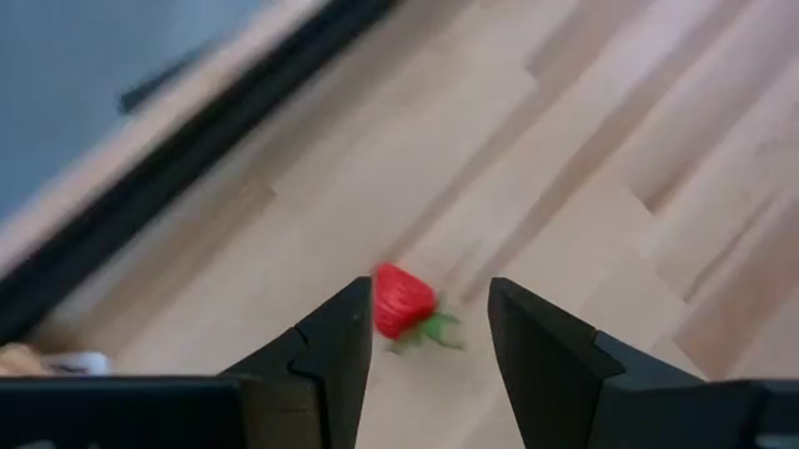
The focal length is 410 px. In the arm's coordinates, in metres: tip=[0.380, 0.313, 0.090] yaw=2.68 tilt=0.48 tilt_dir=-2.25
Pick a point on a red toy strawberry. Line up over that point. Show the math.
Red toy strawberry: pixel (408, 317)
Where the gripper would land: (404, 289)
Error right in the picture ≈ 0.002 m
Error up in the picture ≈ -0.013 m
Picture right, in the arm's axes = (cos(yaw), sin(yaw)) = (cos(2.68), sin(2.68)) = (-0.895, 0.445)
Picture up, in the arm's axes = (-sin(yaw), cos(yaw)) = (-0.445, -0.895)
Move = error right · picture right + error up · picture up = 0.002 · (-0.895, 0.445) + (-0.013) · (-0.445, -0.895) = (0.004, 0.013) m
New position = tip + move = (0.380, 0.313) + (0.004, 0.013) = (0.384, 0.326) m
Distance to move = √(0.004² + 0.013²) = 0.014 m
Already lined up (within 0.02 m)? 0.014 < 0.02, so yes
